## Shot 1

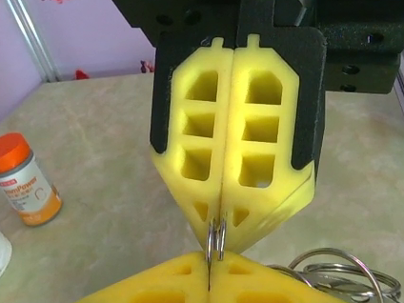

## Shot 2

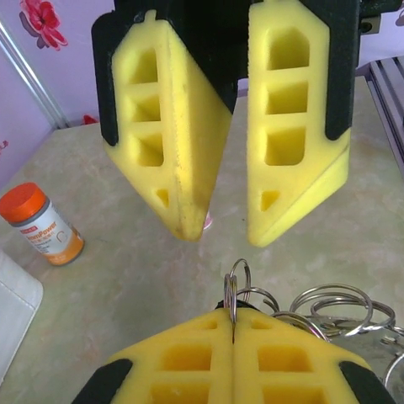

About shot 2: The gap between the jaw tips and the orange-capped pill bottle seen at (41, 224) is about 38 centimeters.
